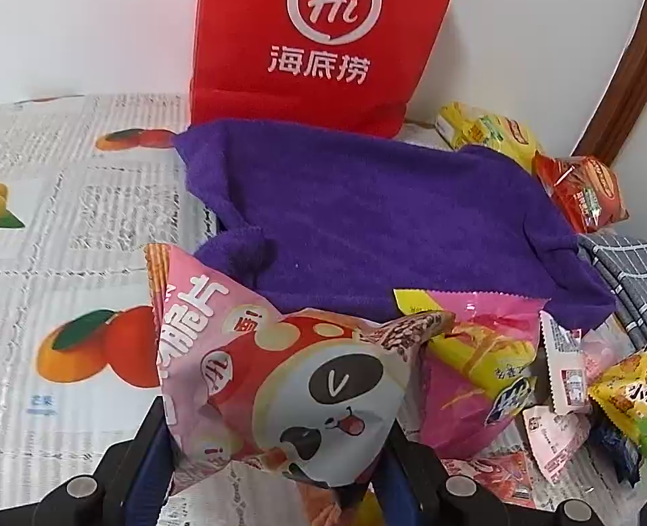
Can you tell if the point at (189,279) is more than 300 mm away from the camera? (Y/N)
N
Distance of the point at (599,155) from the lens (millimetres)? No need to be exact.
649 mm
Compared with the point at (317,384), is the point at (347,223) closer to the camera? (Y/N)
N
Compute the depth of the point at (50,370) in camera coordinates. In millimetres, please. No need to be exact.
180 mm
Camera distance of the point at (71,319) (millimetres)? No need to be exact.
205 mm
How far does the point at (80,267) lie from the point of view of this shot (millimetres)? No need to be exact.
233 mm
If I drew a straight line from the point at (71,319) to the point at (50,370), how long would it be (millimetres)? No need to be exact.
36 mm
